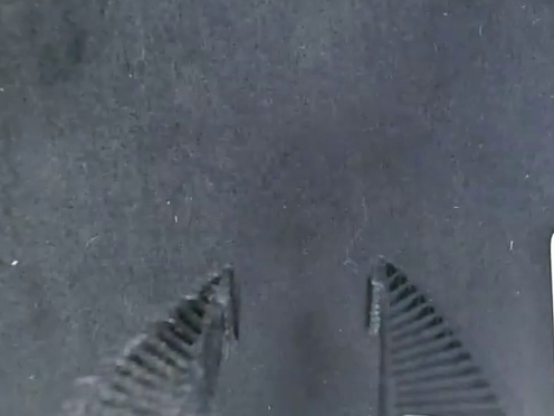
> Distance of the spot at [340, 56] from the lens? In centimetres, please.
16.6 centimetres
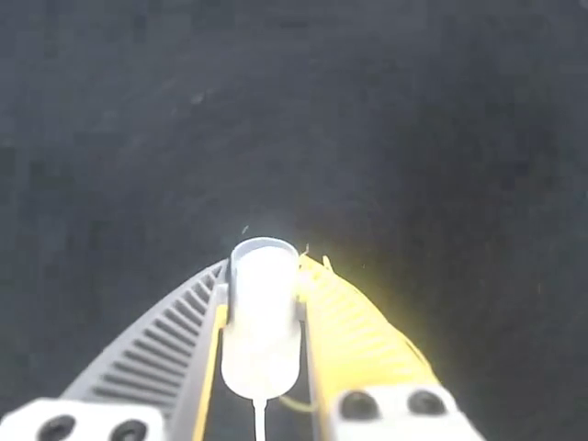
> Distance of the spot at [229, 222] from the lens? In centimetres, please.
14.0 centimetres
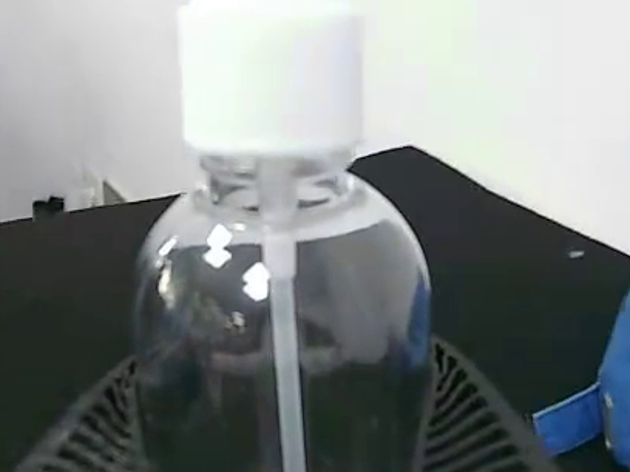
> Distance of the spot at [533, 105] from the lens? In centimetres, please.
52.0 centimetres
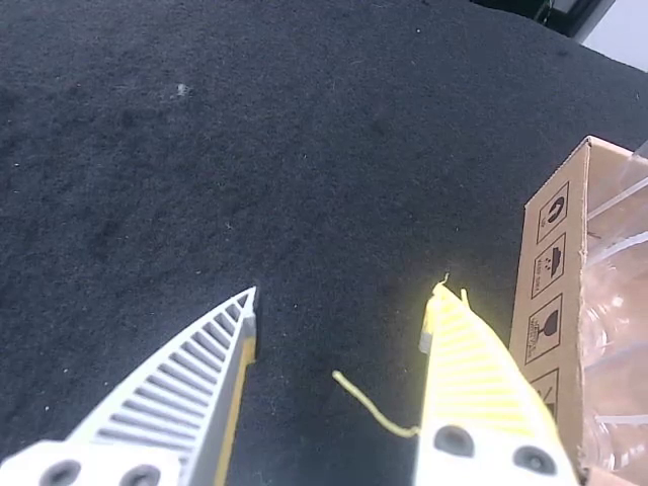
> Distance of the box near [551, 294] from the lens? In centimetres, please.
18.1 centimetres
